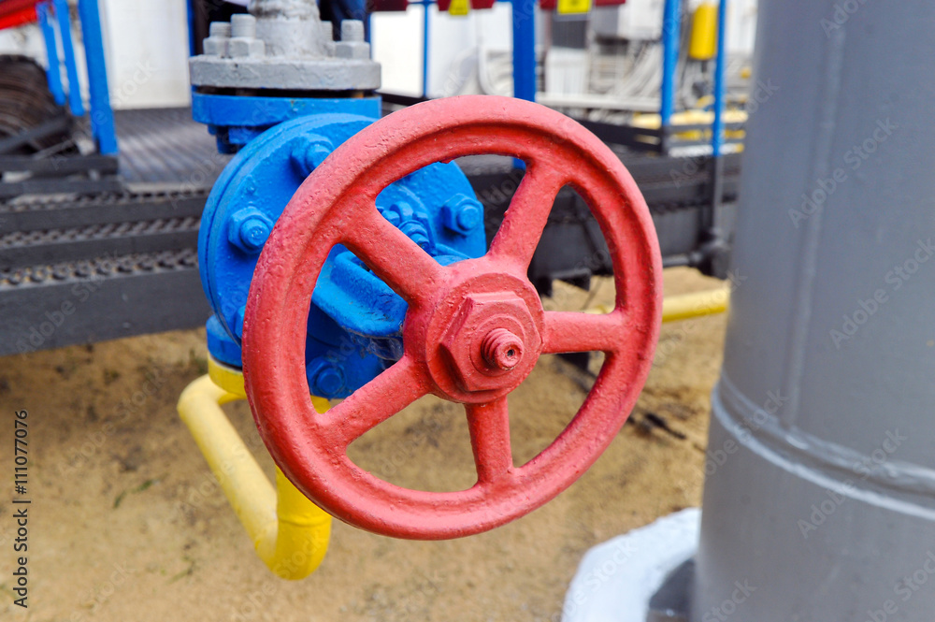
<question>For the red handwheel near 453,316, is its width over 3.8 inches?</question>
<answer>yes</answer>
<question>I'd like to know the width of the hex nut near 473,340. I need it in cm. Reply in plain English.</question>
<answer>The width of the hex nut near 473,340 is 5.1 centimetres.</answer>
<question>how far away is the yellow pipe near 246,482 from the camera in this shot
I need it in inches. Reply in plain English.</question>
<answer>The distance between the lens and the yellow pipe near 246,482 is 32.6 inches.</answer>
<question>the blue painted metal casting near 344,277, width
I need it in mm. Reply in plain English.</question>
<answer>The blue painted metal casting near 344,277 is roughly 181 millimetres across.</answer>
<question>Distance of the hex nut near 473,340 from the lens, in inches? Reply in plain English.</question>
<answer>In this image, the depth of the hex nut near 473,340 is roughly 20.6 inches.</answer>
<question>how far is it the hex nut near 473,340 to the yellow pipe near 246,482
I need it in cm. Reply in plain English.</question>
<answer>The segment joining the hex nut near 473,340 and the yellow pipe near 246,482 has a length of 36.8 centimetres.</answer>
